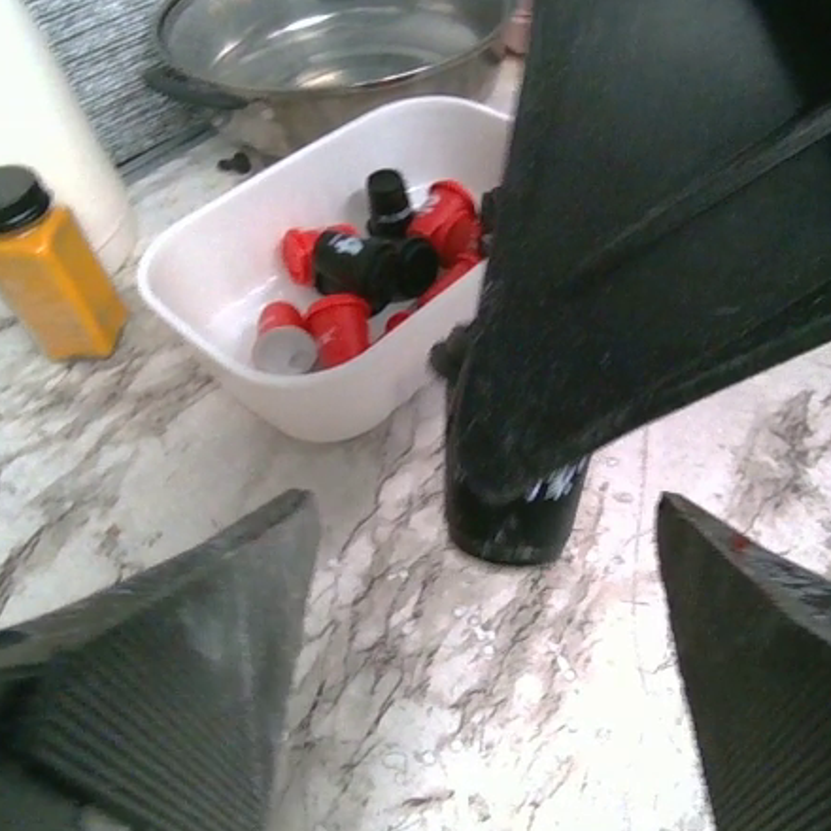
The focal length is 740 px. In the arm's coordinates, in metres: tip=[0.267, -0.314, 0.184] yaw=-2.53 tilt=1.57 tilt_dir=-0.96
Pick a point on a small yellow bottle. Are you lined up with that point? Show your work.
Small yellow bottle: at (33, 250)
Going straight down, the gripper lands at: (461, 507)
Error right in the picture: about -0.231 m
Error up in the picture: about 0.222 m
Picture right, in the arm's axes = (cos(yaw), sin(yaw)) = (cos(-2.53), sin(-2.53)) = (-0.819, -0.574)
Picture up, in the arm's axes = (-sin(yaw), cos(yaw)) = (0.574, -0.819)
Move = error right * picture right + error up * picture up = -0.231 * (-0.819, -0.574) + 0.222 * (0.574, -0.819) = (0.317, -0.049) m
New position = tip + move = (0.267, -0.314) + (0.317, -0.049) = (0.584, -0.363) m
Distance to move = sqrt(0.317^2 + (-0.049)^2) = 0.321 m
Lined up (within 0.02 m)? 0.321 >= 0.02, so no
